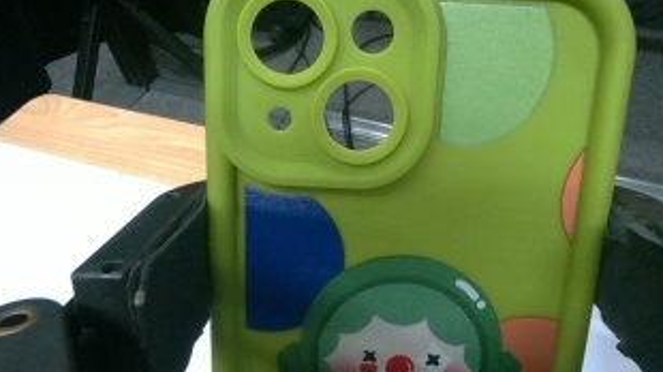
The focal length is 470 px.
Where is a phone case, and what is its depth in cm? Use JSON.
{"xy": [418, 75], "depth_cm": 7.5}
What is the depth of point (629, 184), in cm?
121.6
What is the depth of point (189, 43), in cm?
154.4
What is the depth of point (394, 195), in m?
0.081
